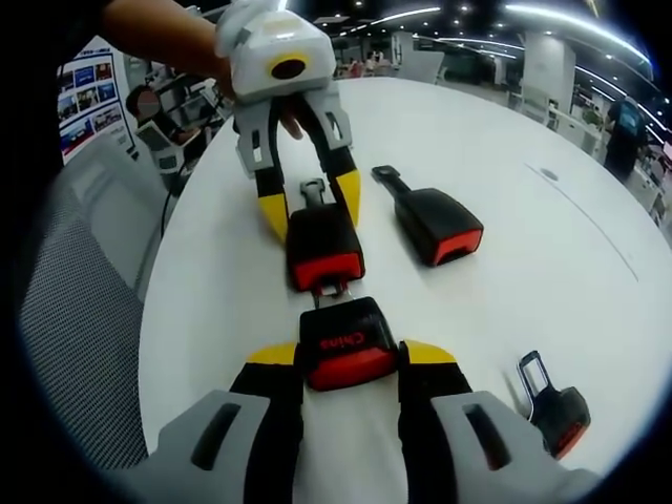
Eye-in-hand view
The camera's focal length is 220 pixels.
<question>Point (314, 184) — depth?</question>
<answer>24.0 cm.</answer>
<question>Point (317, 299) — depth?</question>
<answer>14.7 cm.</answer>
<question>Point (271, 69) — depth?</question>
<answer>10.6 cm.</answer>
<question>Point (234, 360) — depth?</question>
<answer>12.0 cm.</answer>
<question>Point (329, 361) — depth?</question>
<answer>9.9 cm.</answer>
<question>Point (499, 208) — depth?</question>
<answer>19.3 cm.</answer>
